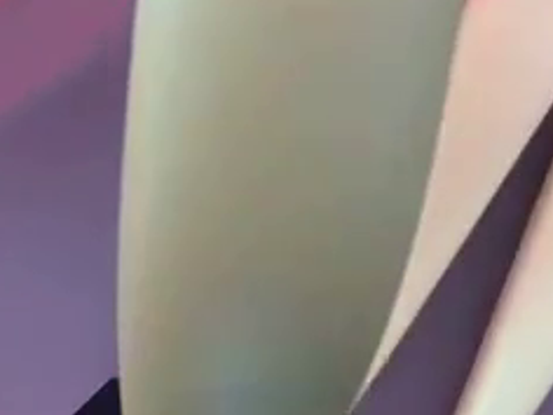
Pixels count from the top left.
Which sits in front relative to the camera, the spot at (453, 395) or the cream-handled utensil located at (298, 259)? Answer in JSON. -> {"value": "cream-handled utensil located at (298, 259)"}
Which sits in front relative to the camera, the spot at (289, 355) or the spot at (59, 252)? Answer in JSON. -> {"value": "spot at (289, 355)"}
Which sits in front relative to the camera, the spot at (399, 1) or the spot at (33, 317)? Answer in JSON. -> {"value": "spot at (399, 1)"}
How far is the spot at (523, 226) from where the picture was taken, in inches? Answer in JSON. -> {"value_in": 5.7}
